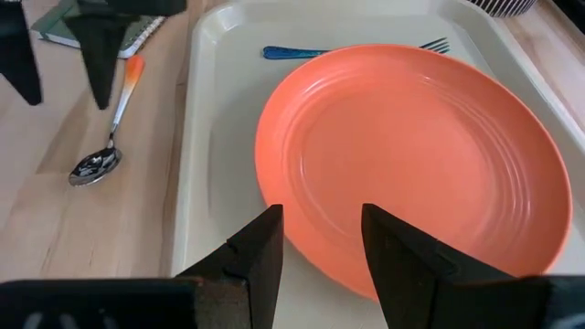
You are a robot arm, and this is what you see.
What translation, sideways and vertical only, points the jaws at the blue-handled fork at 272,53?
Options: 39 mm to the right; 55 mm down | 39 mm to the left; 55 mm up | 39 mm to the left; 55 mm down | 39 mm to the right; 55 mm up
39 mm to the left; 55 mm up
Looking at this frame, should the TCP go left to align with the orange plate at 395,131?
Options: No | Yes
No
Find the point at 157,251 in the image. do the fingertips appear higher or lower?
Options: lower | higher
higher
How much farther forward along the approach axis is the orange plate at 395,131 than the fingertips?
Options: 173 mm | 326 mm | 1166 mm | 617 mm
173 mm
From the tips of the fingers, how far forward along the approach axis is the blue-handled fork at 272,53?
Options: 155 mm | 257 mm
257 mm
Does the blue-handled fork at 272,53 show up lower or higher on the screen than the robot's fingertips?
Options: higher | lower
higher
